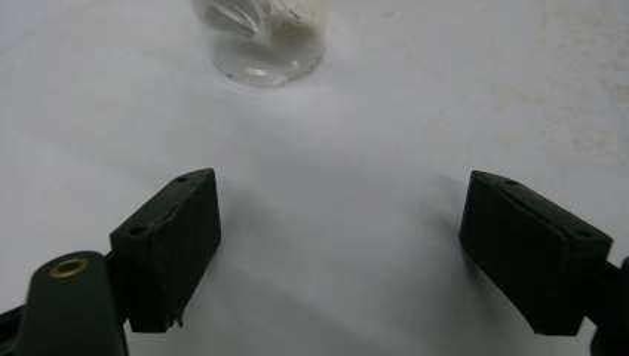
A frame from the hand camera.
How far does the camera sit from the spot at pixel column 448, row 325 (cm)? Answer in a sentence.
The distance between the lens and the spot at pixel column 448, row 325 is 9.2 centimeters.

what is distance of the spot at pixel column 408, row 318 to the camera
Report lengths in cm. Answer in a sentence.
The camera is separated from the spot at pixel column 408, row 318 by 9.2 centimeters.

Is the spot at pixel column 230, row 71 nearer the camera than the spot at pixel column 137, row 214 is? (Y/N)
N.

How much further away from here is the spot at pixel column 595, row 66 than the spot at pixel column 209, row 150 (cm)? Answer in a sentence.
Seen from the camera, the spot at pixel column 595, row 66 lies further off than the spot at pixel column 209, row 150 by about 2.2 centimeters.

